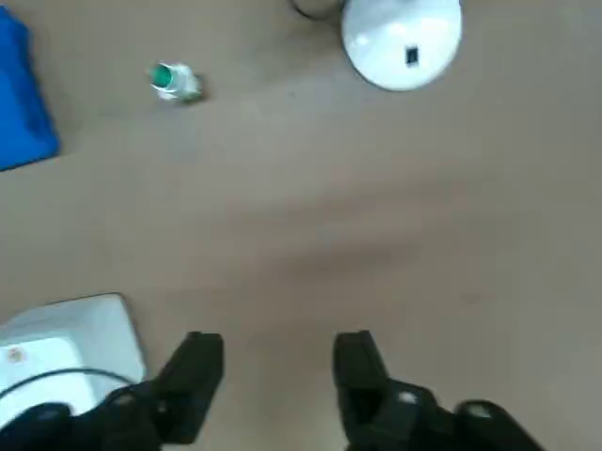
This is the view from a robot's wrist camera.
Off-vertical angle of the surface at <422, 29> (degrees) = 85
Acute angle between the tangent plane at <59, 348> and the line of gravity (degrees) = 88
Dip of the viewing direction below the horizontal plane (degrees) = 77
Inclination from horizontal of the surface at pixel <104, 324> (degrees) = 89
